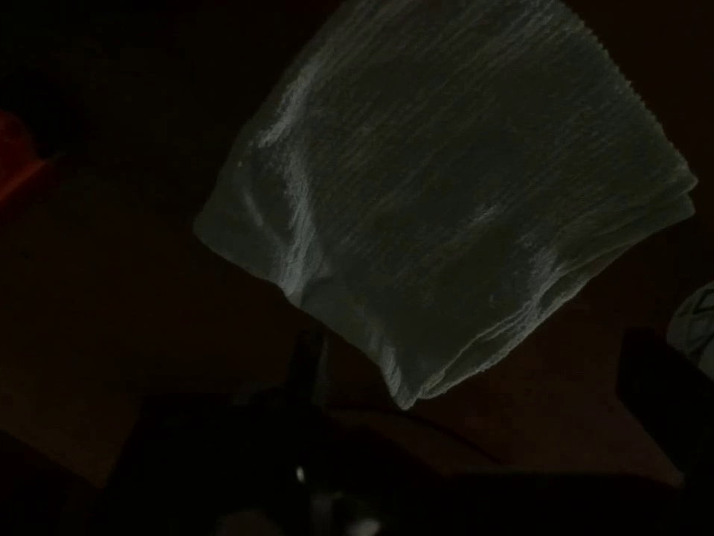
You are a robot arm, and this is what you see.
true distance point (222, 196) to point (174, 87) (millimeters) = 58
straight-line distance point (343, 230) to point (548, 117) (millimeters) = 117
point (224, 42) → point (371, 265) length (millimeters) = 134
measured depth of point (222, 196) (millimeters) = 288
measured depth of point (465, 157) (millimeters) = 272
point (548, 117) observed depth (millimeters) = 261
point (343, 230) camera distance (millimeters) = 294
